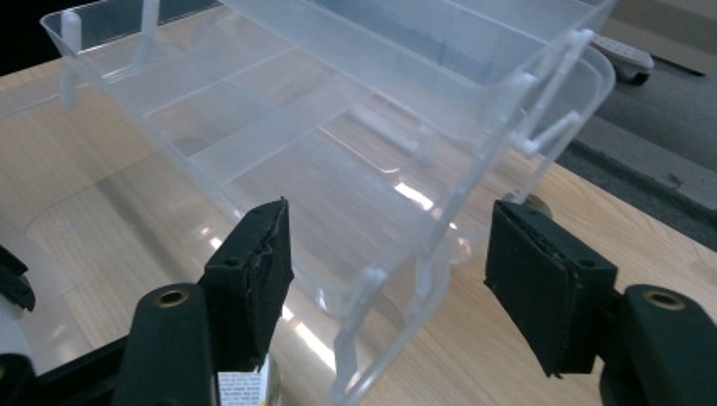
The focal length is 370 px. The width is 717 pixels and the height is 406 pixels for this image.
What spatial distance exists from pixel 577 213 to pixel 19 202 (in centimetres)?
51.5

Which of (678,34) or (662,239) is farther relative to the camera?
(678,34)

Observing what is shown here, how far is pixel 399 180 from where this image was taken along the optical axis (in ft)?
1.148

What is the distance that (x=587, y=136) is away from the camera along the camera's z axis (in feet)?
4.331

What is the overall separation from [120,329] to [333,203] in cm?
18.6

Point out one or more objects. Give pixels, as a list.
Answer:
- tier (474,170)

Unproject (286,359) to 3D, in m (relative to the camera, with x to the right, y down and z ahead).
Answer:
(-0.049, 0.109, 0.254)

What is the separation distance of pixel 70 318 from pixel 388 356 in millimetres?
232

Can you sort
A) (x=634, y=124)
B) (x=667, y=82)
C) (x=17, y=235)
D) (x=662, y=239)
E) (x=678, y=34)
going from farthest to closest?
(x=667, y=82) → (x=634, y=124) → (x=678, y=34) → (x=662, y=239) → (x=17, y=235)

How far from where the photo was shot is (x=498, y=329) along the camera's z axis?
0.277 metres

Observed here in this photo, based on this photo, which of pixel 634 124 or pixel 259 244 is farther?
pixel 634 124

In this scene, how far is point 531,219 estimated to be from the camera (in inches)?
3.40

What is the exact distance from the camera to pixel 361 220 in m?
0.322

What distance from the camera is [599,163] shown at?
1.263 metres

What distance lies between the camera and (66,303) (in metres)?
0.272

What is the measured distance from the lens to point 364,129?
38.6 cm

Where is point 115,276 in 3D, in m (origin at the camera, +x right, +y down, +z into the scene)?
(-0.191, 0.058, 0.287)

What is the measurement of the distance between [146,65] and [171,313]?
32.7 centimetres
